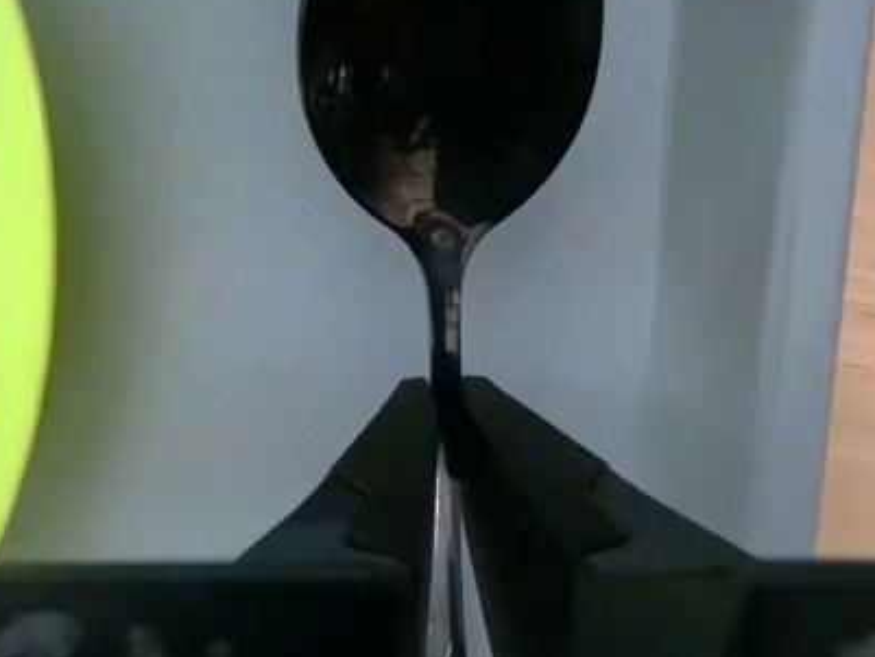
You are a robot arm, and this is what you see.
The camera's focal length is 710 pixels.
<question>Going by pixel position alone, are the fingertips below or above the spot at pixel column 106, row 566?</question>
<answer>Above</answer>
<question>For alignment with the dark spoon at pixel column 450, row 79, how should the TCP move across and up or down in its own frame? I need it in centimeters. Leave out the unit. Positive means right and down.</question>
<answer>[-0.1, -4.9]</answer>
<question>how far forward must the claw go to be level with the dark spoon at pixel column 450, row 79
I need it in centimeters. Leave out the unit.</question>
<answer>0.5</answer>
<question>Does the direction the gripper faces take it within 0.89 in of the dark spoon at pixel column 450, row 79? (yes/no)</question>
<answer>No</answer>
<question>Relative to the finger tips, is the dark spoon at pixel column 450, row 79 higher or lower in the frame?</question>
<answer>Higher</answer>
